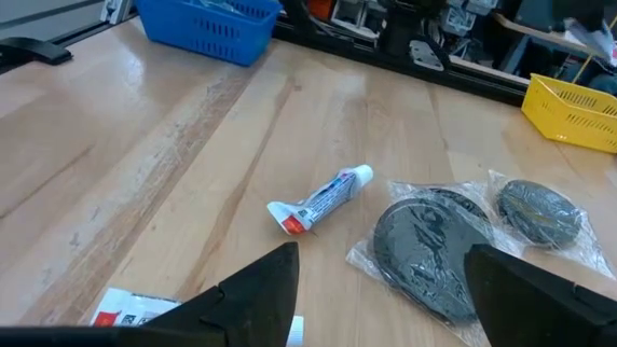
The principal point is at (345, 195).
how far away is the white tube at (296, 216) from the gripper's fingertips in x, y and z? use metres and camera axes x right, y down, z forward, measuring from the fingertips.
(-0.046, -0.006, 0.129)
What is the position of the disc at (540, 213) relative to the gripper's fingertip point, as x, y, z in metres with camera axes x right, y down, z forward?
(0.171, -0.003, 0.220)
